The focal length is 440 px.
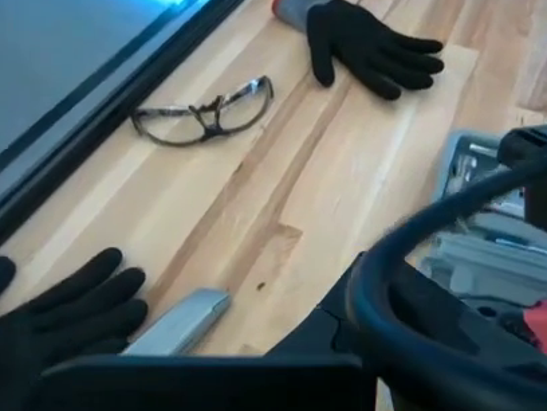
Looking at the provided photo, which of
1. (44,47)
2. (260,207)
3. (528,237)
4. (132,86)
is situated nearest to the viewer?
(528,237)

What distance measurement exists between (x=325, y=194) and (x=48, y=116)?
1998mm

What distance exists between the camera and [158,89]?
0.50 m

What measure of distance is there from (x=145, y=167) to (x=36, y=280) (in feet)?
0.43

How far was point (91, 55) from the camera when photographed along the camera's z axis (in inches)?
90.21

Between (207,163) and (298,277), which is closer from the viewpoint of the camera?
(298,277)

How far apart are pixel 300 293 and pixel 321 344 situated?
280 mm

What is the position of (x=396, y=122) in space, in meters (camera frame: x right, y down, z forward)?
(0.124, -0.083, 0.424)

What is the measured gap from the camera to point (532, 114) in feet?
1.33

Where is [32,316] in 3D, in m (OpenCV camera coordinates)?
(-0.175, 0.081, 0.345)

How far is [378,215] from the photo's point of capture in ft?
1.20

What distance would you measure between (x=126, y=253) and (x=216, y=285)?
86 mm

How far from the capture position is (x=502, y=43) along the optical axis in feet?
1.55

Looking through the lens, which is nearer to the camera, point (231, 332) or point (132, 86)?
point (231, 332)

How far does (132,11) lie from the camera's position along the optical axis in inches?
97.72

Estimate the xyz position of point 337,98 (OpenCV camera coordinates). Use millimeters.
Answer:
(68, -113, 454)

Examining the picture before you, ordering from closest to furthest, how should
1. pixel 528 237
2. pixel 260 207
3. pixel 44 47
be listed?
pixel 528 237, pixel 260 207, pixel 44 47

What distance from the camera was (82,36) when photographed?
7.836 feet

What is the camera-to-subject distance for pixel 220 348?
0.32 meters

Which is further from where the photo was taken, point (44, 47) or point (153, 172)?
point (44, 47)

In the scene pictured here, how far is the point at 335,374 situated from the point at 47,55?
2.66 meters

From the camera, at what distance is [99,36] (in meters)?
2.38

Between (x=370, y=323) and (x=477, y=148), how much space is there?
358 millimetres
